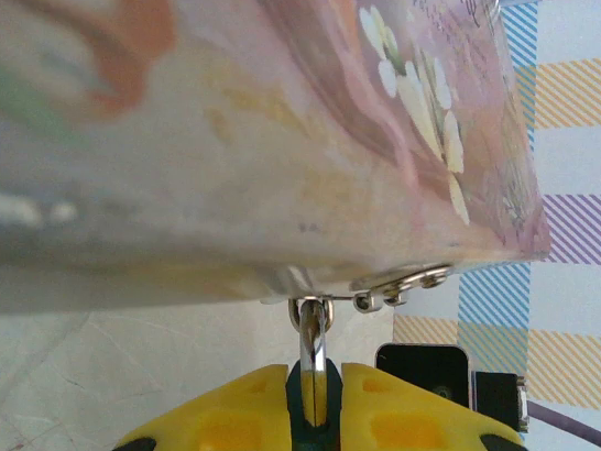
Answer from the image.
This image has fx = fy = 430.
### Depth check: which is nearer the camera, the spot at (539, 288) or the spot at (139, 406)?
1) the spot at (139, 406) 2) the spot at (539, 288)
1)

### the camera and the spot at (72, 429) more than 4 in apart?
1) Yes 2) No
1)

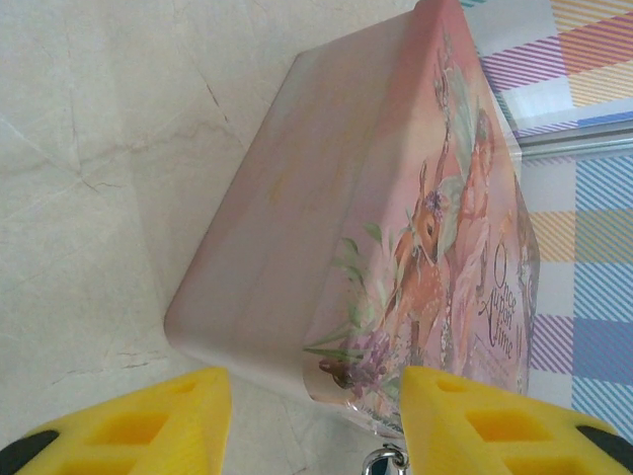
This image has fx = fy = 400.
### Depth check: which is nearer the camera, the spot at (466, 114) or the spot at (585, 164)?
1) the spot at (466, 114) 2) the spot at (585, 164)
1)

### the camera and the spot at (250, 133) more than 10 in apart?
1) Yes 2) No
2)

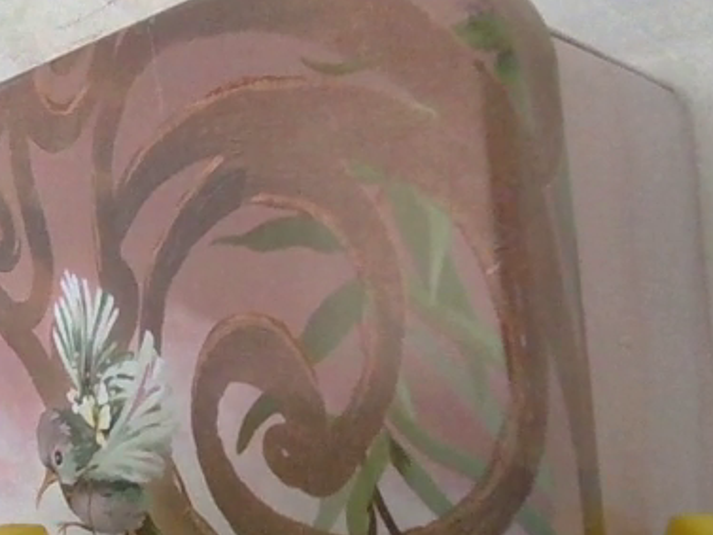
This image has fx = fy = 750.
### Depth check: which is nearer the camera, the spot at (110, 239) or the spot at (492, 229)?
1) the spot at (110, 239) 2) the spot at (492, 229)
2)

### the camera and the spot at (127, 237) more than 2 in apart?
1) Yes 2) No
1)

